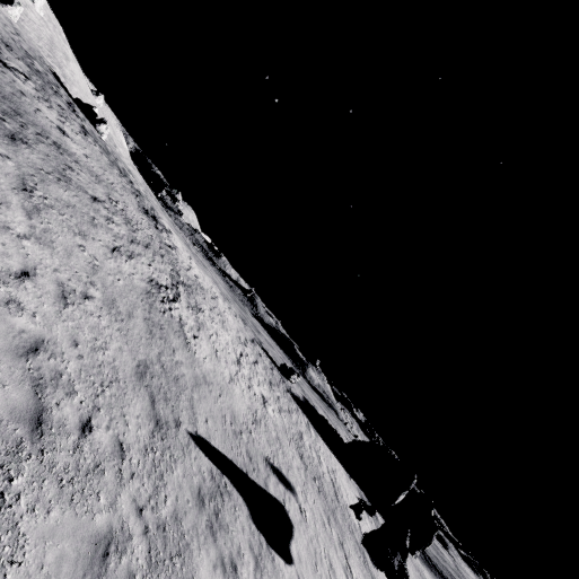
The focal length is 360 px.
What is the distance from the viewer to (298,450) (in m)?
23.9

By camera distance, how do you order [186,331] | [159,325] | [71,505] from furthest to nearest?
[186,331] → [159,325] → [71,505]

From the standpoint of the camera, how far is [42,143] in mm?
14576

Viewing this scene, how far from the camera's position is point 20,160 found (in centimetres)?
1190

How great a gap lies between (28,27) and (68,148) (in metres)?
50.1

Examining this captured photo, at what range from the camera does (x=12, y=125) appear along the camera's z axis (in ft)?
42.9

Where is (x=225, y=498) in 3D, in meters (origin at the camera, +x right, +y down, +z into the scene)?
(-2.03, 6.56, 10.90)

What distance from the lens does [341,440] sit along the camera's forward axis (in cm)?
5195

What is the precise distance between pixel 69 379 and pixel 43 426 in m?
1.51

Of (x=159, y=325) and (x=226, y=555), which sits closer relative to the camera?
(x=226, y=555)

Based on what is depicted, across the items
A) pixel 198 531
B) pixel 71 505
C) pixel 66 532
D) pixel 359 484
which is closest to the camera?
pixel 66 532

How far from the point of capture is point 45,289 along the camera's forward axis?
9.07 metres

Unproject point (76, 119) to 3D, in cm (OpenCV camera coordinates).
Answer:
(-1390, -1096, 2479)

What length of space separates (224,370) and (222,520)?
9322 millimetres

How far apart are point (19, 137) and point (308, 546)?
63.6ft

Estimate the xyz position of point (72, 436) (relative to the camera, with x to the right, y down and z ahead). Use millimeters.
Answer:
(-4193, 2862, 6913)

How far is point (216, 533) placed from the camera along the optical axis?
928 centimetres

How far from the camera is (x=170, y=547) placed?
7418 mm

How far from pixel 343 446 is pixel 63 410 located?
1936 inches

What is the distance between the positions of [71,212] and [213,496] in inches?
421

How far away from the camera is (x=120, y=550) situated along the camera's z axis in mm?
6210

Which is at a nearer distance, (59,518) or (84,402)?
(59,518)

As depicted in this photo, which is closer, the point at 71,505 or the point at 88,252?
the point at 71,505
